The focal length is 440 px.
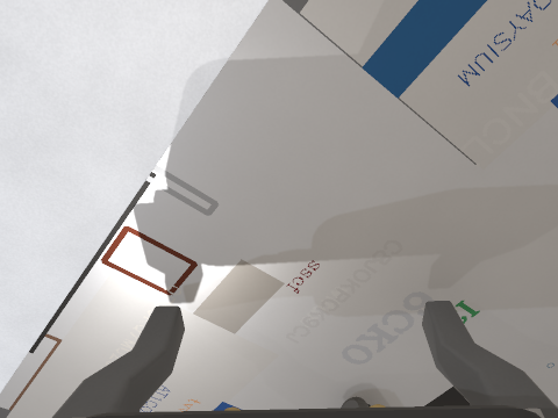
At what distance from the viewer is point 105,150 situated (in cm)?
13.0

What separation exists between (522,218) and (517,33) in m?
0.062

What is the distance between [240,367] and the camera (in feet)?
0.596

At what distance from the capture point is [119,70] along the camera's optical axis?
11.8 cm

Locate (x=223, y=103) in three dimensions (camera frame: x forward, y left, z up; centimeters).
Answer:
(12.2, 1.5, 2.9)

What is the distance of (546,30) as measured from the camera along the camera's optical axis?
4.36 inches

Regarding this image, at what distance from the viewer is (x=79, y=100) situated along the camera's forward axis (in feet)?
0.402

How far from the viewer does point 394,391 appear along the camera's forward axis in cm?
19.1

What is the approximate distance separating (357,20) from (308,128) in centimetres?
3.1

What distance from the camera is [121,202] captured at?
140mm

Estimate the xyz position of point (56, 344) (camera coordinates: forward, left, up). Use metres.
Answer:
(0.173, 0.086, -0.052)

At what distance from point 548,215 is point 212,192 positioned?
11.1cm

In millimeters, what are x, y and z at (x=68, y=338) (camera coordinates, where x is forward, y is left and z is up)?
(172, 80, -50)

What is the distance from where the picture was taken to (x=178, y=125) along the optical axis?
0.414ft

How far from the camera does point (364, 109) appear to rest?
0.123m

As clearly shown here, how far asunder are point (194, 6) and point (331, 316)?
115 mm

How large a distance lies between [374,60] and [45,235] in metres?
0.117
